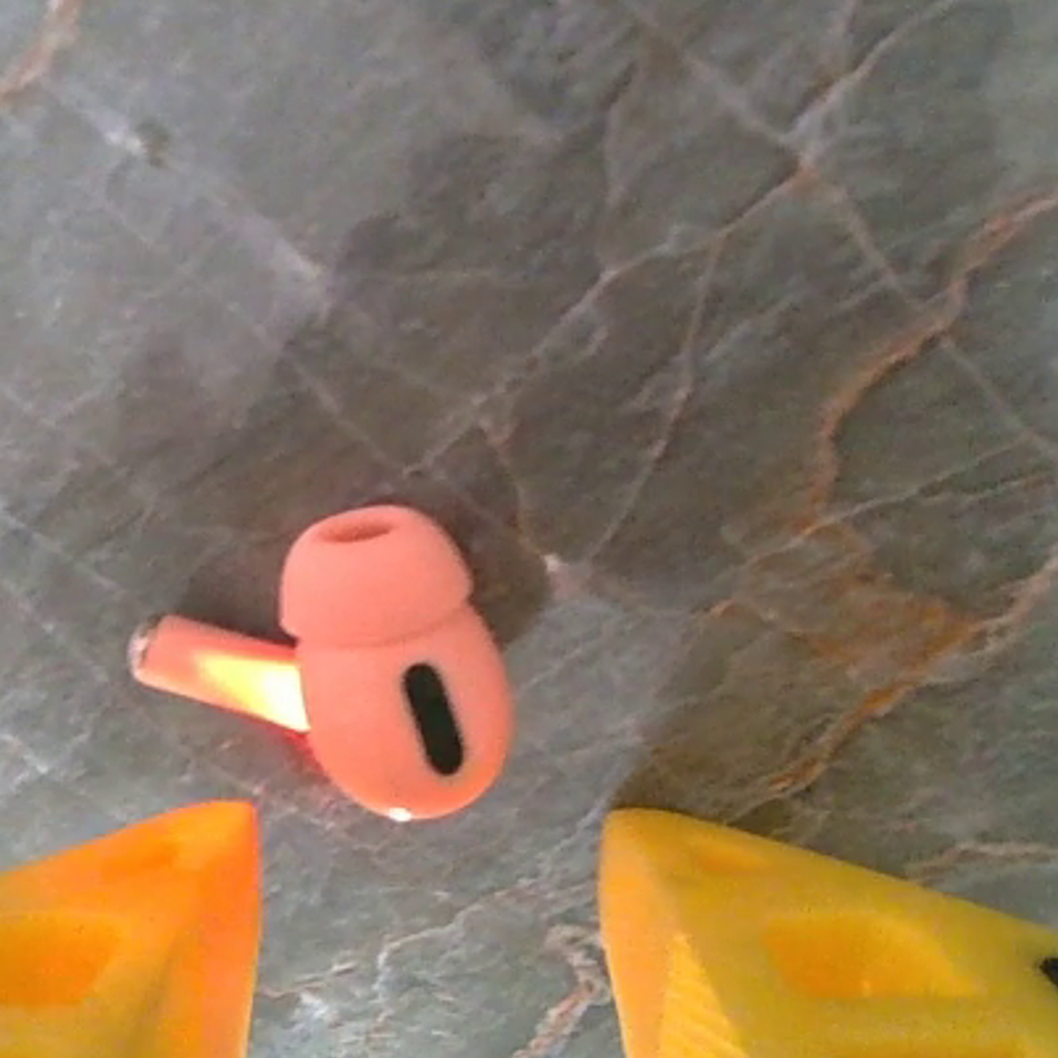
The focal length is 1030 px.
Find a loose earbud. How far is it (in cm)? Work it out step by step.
Pixel: (382, 682)
Edge pixels: (279, 585), (425, 817)
Apparent size = sqrt((425 - 279)^2 + (817 - 585)^2) = 274 px
Actual size: about 2.2 cm
Distance = focal length * actual size / apparent size = 1030 * 2.2 / 274 = 8.3 cm
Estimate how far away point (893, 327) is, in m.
0.063
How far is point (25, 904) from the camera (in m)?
0.071
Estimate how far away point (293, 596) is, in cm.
7.9
